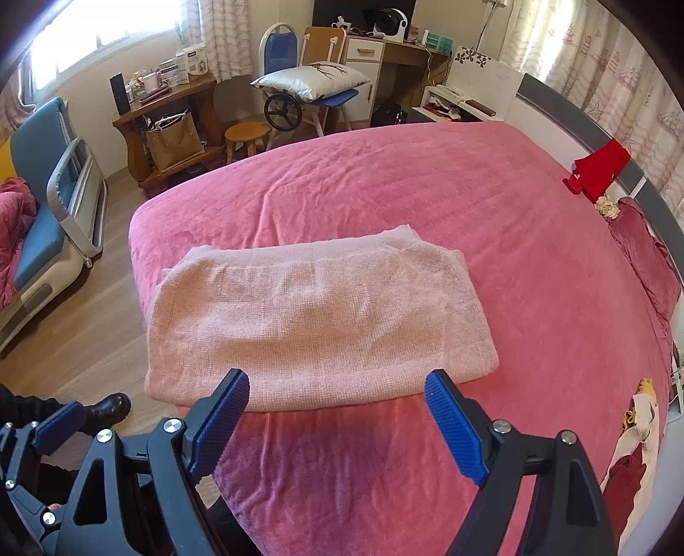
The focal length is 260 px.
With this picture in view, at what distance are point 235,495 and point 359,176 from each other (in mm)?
665

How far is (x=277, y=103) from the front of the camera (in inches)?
34.99

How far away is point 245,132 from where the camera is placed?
1042mm

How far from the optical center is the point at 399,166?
60.9cm

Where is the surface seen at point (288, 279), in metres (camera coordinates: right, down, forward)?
(-0.071, -0.027, 0.384)

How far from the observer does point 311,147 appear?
0.64 meters

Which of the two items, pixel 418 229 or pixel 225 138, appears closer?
pixel 418 229

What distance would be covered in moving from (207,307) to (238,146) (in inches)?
40.53

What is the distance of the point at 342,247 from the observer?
16.38 inches

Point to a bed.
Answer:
(492, 205)

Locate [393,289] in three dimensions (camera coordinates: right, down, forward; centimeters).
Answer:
(8.5, -1.2, 38.7)

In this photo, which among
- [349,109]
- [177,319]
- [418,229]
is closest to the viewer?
[177,319]

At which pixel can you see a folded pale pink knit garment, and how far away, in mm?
[316, 317], 367 mm

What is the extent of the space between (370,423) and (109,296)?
1200 mm

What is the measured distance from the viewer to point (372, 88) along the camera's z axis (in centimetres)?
126.8

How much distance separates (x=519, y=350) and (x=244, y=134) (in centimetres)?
134.2

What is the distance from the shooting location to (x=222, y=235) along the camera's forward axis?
1.508ft

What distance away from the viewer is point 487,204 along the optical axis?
1.891 feet

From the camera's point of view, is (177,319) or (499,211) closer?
(177,319)
